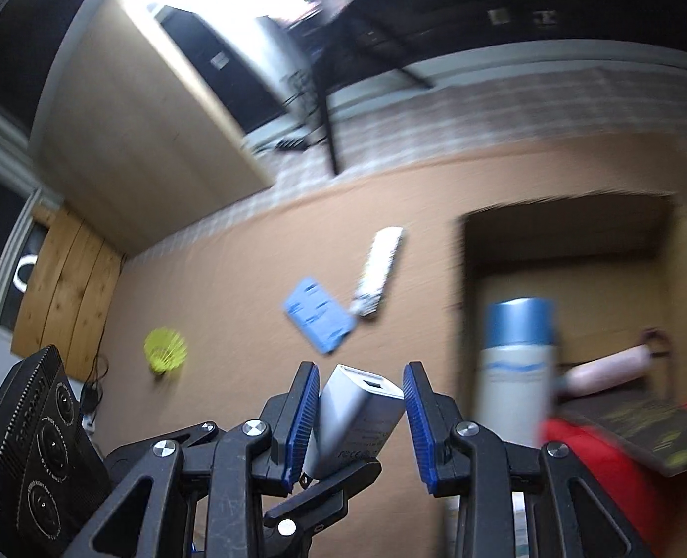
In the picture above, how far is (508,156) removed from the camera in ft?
0.812

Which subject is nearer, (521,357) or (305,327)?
(521,357)

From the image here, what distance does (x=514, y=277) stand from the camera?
199 millimetres

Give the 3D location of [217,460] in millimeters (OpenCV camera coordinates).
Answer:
(-32, 45, 62)

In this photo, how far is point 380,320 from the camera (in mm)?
246

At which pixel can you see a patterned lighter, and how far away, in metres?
[378,270], 0.257 metres

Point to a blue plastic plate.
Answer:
(318, 317)

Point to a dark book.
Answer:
(655, 424)

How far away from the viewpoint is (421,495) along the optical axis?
0.171m

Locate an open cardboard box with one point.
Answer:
(566,226)

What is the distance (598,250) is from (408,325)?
16.2 centimetres

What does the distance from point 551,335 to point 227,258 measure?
383 millimetres

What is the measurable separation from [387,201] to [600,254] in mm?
204

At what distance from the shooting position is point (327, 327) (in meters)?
0.265

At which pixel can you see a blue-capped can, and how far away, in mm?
(516, 359), 149 mm

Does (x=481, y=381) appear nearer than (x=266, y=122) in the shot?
Yes

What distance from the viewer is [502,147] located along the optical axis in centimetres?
25.5

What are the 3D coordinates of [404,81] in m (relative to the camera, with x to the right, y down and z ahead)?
(0.084, -0.287, 0.370)

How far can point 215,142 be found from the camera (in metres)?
0.365

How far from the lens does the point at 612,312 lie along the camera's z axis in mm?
149

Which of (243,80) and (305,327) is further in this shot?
(243,80)

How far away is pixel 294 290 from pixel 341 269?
57mm

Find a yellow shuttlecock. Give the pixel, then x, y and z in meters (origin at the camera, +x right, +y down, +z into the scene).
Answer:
[165,349], at (-0.256, 0.098, 0.376)
